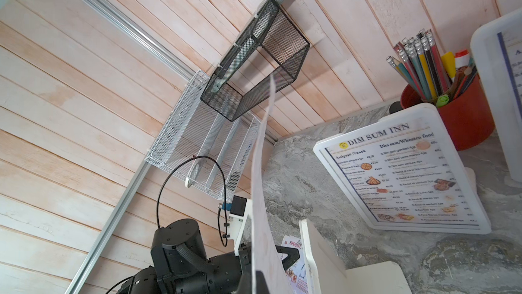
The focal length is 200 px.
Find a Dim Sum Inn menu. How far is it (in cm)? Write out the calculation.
Location: (395, 166)
Opposite edges: (357, 209), (460, 159)
Span in the image = sqrt((460 - 357)^2 + (209 - 159)^2) = 114 px
Actual span: about 17.8 cm
Distance from the camera = focal length * actual span / span in the image = 200 * 17.8 / 114 = 31.2 cm
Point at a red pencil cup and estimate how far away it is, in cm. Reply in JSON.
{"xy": [467, 116], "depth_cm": 31.8}
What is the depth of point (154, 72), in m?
0.76
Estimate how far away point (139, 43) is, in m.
0.74
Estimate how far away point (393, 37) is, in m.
0.45
